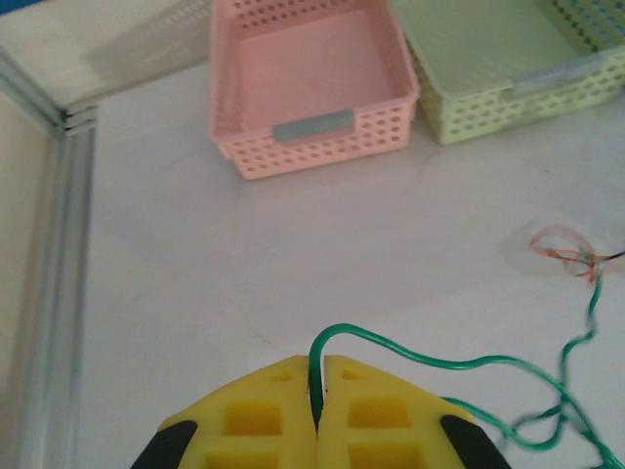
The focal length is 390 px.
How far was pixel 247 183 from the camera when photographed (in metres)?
0.451

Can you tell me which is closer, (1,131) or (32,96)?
(1,131)

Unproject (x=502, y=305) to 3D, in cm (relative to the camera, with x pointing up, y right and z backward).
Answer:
(-6.2, 16.6, -33.4)

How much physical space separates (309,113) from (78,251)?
33.0 centimetres

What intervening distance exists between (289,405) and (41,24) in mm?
653

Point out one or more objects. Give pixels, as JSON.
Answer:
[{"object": "green cable", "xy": [469, 363]}]

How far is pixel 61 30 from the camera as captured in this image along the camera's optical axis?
524 millimetres

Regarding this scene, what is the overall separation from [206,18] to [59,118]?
0.947ft

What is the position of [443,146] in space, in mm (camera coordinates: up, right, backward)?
(97, 144, -421)

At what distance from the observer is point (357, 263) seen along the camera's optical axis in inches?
14.93

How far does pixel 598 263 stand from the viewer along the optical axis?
0.334 meters

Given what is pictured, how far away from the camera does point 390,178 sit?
1.366ft

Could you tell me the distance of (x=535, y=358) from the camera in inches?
12.20

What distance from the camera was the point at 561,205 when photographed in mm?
365

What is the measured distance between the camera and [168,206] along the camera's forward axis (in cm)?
46.0

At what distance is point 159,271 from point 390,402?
0.394 m

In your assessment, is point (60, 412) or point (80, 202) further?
point (80, 202)

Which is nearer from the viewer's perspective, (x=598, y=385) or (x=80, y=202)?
(x=598, y=385)
